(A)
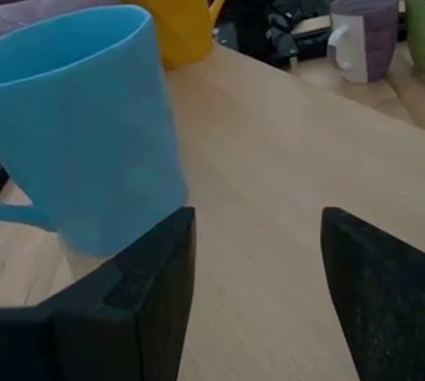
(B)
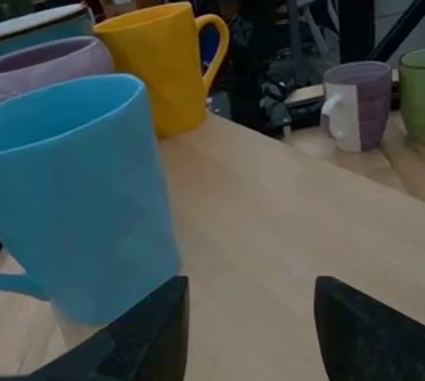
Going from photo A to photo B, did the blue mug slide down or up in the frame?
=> Down.
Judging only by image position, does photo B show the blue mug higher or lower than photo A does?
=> Lower.
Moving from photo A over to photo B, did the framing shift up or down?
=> Up.
